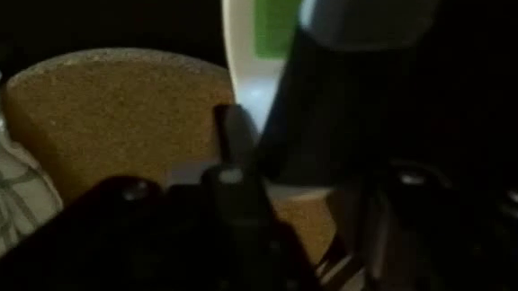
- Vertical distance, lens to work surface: 21.1 cm
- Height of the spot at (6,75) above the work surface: 0.0 cm
